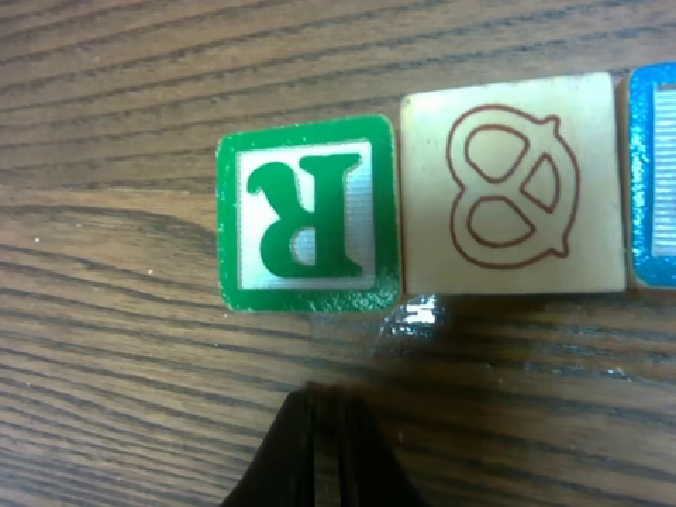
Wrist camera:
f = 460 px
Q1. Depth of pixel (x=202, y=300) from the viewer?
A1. Looks like 11.1 cm.

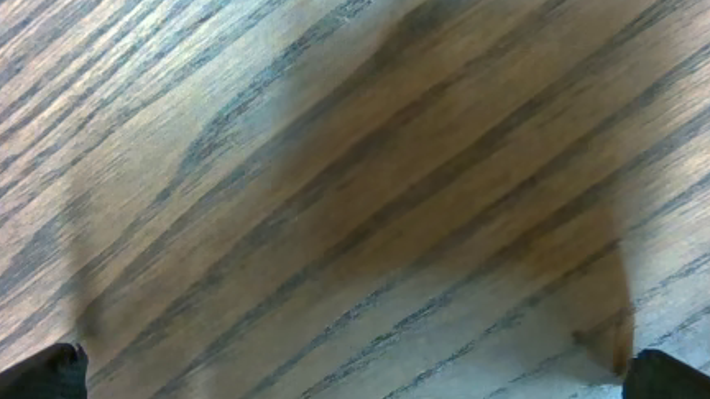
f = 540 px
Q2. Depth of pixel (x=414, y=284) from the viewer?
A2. Looks like 9.8 cm.

